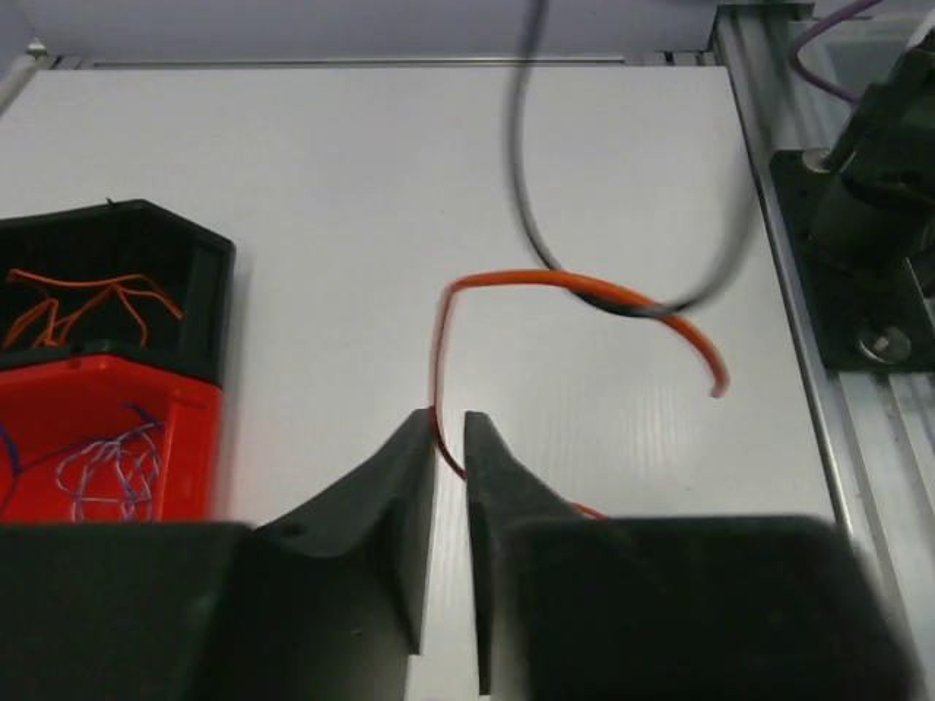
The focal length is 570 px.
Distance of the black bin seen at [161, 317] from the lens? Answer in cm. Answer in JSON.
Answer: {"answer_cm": 40.4}
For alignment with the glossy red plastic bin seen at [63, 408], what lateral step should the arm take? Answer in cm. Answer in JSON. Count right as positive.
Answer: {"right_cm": -22.5}
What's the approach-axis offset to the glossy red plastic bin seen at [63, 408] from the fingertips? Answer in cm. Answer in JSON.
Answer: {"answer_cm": 9.9}
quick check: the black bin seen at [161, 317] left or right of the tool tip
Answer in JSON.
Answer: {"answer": "left"}
